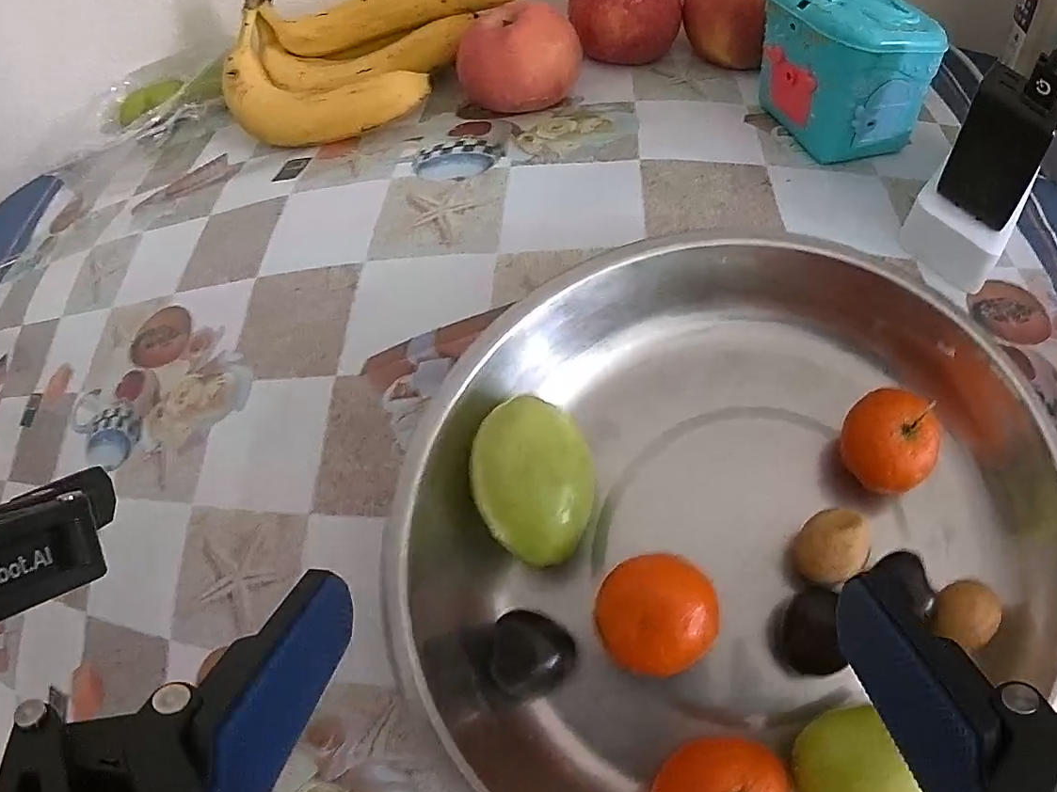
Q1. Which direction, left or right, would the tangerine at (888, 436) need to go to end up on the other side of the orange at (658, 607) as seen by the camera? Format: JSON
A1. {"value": "left"}

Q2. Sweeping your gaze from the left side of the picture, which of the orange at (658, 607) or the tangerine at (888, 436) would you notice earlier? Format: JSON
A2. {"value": "the orange"}

